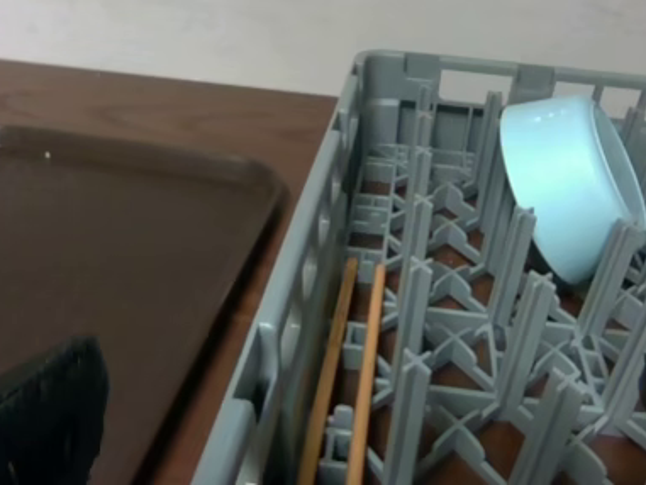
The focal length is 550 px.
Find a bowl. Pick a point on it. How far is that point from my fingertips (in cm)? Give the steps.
Where the fingertips would meet: pixel (365, 379), depth ≈ 9.5 cm
Bowl: pixel (572, 180), depth ≈ 30.7 cm
Forward = object depth − fingertip depth = 30.7 − 9.5 = 21.2 cm
Right of the fingertips ≈ 11.5 cm
Down from the fingertips ≈ -3.3 cm
Straight-line distance = √(forward² + right² + down²) = √(21.2² + 11.5² + (-3.3)²) = 24.3 cm
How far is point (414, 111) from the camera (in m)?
0.471
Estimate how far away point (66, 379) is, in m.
0.084
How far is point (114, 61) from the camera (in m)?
0.637
